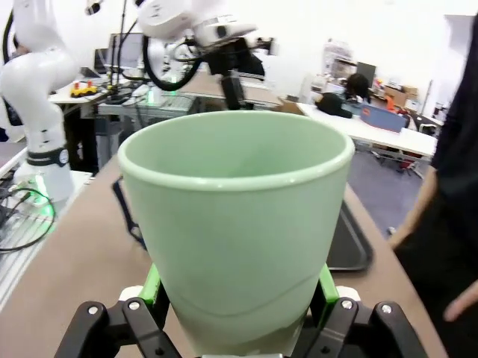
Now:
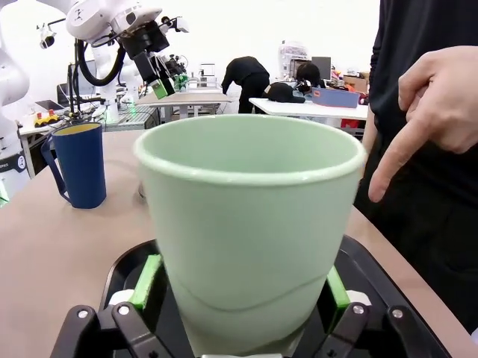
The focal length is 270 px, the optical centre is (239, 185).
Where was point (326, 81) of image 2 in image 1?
[368, 90]
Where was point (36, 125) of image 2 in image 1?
[72, 95]
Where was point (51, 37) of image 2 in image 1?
[98, 4]
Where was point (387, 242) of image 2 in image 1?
[432, 324]
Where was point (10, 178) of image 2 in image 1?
[50, 172]
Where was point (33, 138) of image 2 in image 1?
[67, 106]
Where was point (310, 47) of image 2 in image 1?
[358, 51]
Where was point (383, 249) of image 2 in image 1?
[428, 332]
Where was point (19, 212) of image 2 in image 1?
[77, 243]
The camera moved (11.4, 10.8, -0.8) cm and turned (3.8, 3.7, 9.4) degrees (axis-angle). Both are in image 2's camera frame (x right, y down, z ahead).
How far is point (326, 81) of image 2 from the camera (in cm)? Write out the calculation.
Same point in image 1: (368, 90)
Lens distortion: too large to triangulate
Depth by eye ~ 351.0 cm
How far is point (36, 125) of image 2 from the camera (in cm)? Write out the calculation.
Same point in image 1: (72, 95)
Lens distortion: too large to triangulate
Depth by eye ~ 146.6 cm
